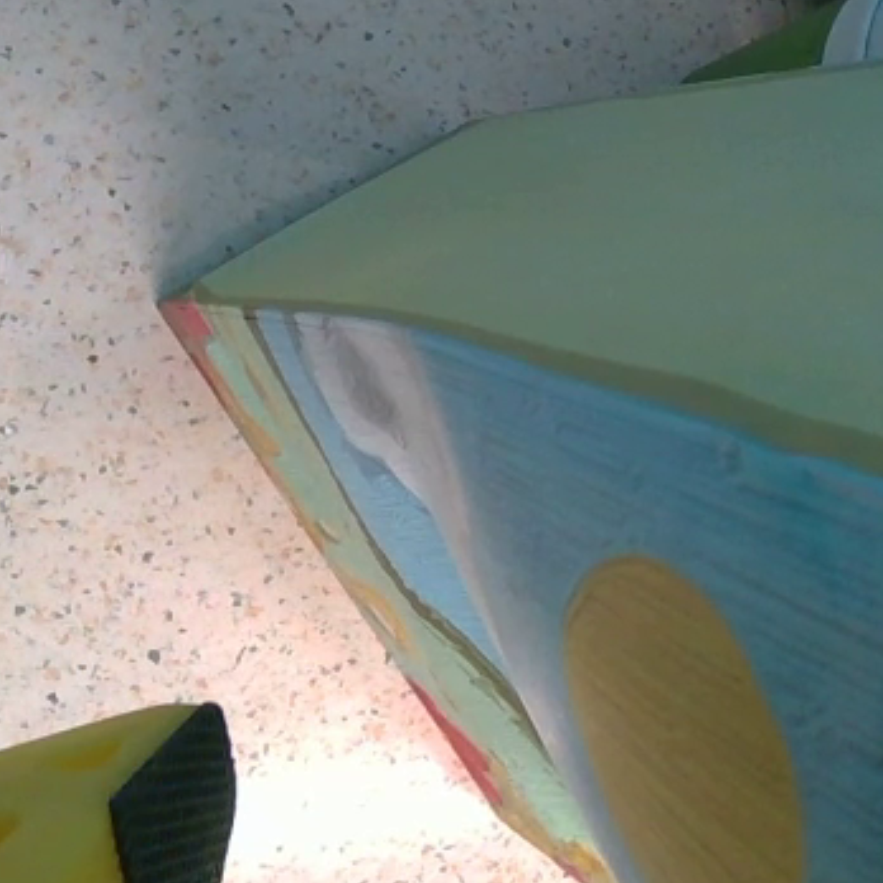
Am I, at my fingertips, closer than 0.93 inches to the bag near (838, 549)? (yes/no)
no
